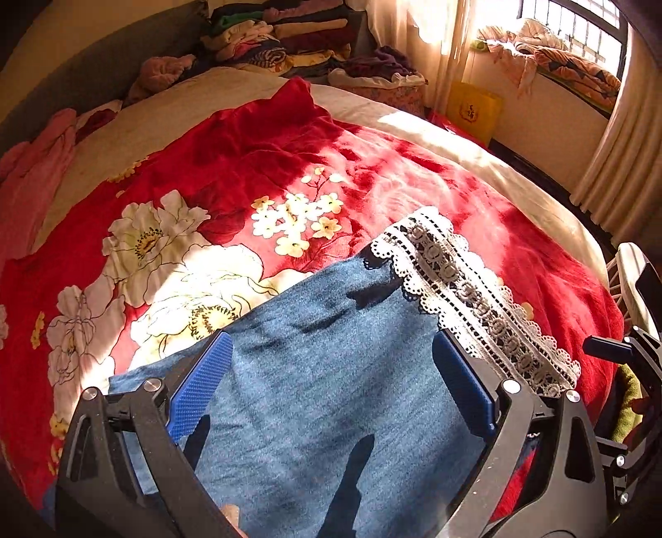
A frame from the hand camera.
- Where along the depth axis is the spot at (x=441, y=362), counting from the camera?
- 3.8 inches or so.
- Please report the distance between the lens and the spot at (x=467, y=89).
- I'd estimate 40.5 inches.
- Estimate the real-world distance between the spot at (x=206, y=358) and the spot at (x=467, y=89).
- Somewhere around 63.3 inches.
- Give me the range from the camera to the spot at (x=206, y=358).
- 3.4 inches from the camera.
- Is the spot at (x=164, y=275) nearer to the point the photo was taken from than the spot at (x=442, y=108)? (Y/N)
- Y
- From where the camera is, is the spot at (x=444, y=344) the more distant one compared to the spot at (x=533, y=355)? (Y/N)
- N
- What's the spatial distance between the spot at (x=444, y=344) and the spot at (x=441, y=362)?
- Around 0.3 inches.
